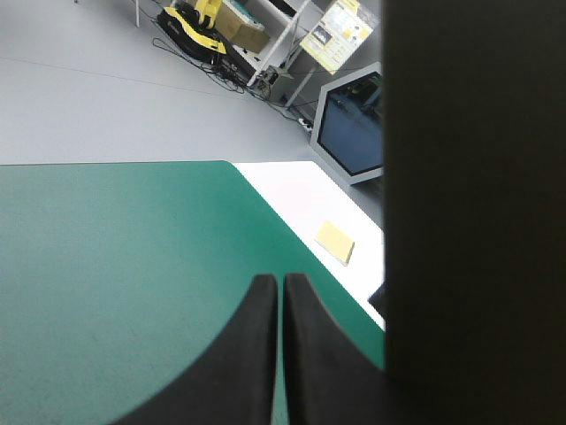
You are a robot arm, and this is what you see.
**Question:** In terms of distance from the camera, does the spot at pixel 316,84 exceed the spot at pixel 106,44?
Options: Yes | No
**Answer:** Yes

**Question:** I need to know: is the spot at pixel 244,71 nearer the camera than the spot at pixel 46,24 is?
Options: No | Yes
**Answer:** No

**Question:** Less than 0.9 meters from the camera: is that where the spot at pixel 27,76 is?
Options: No | Yes
**Answer:** No

**Question:** Work out whether the spot at pixel 348,47 or the spot at pixel 146,56 is the more distant one.
Options: the spot at pixel 348,47 | the spot at pixel 146,56
**Answer:** the spot at pixel 348,47

